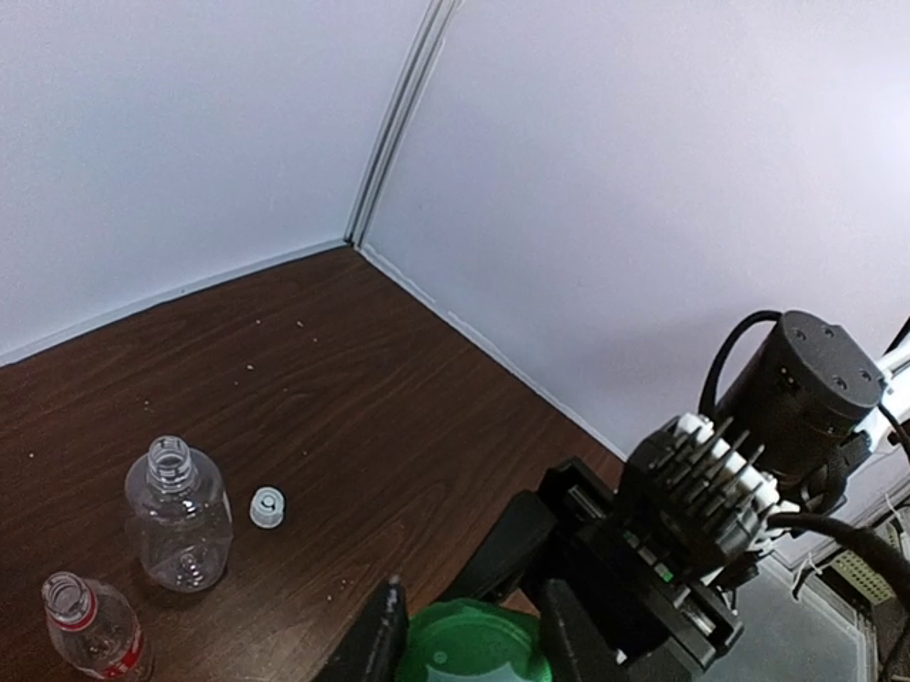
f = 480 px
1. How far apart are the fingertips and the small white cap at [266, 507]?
It's 37.2 centimeters.
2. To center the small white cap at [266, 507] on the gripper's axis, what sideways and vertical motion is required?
You'd move 19.0 centimeters to the left and 20.8 centimeters down.
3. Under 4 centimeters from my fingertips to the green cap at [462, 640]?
yep
